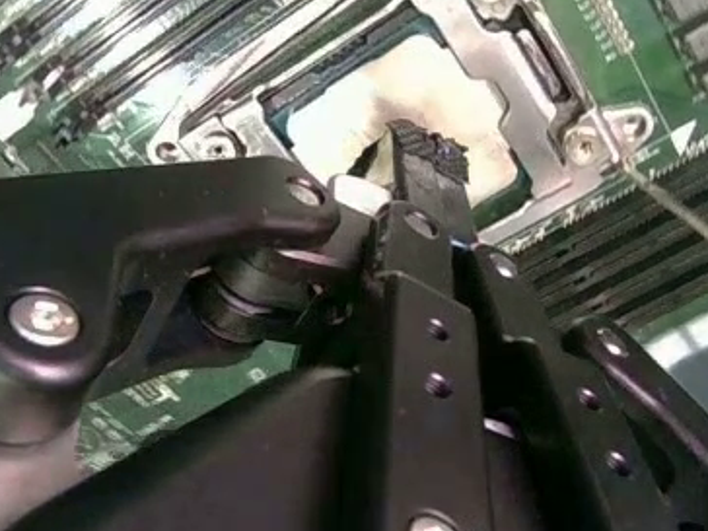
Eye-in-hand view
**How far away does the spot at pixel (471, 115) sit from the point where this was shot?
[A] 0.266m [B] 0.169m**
B

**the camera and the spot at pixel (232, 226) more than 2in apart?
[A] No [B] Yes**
B

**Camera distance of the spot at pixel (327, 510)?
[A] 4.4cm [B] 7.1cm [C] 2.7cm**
B

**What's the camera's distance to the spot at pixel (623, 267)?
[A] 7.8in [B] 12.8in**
A

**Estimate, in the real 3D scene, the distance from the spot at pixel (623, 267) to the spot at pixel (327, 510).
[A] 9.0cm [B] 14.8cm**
B

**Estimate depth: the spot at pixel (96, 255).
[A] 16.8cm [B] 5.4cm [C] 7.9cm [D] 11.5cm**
C

